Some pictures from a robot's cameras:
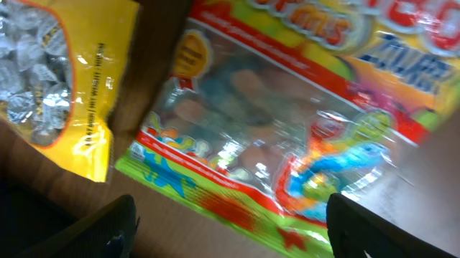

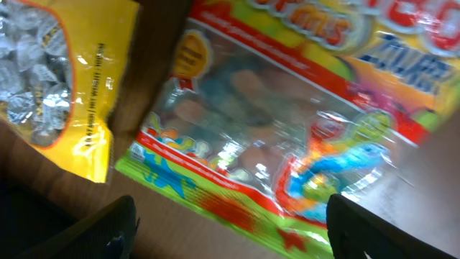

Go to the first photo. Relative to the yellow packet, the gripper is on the right.
